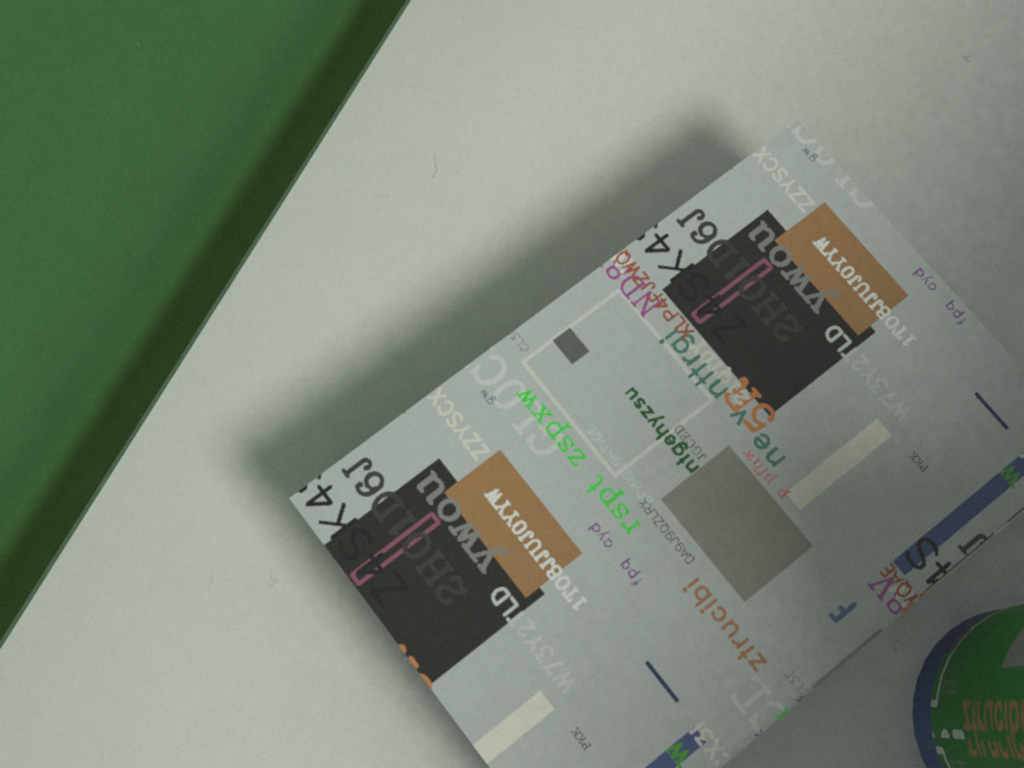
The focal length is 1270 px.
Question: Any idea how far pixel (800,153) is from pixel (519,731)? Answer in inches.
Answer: 6.7

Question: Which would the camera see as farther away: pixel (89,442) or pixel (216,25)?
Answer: pixel (89,442)

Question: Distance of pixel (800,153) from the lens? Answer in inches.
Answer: 13.7

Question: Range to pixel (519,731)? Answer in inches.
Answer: 12.1

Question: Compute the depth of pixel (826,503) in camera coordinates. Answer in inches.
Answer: 12.7

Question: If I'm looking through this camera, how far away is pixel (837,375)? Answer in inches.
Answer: 13.1

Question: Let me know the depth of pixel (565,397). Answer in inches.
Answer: 13.0

